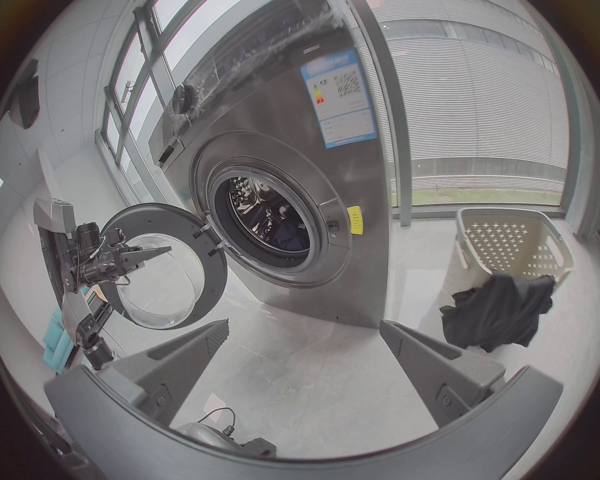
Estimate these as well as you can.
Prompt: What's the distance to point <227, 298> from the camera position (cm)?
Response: ~90.4 cm

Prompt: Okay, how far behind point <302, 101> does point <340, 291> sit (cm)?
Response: ~25.2 cm

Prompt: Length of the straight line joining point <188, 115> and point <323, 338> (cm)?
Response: ~76.5 cm

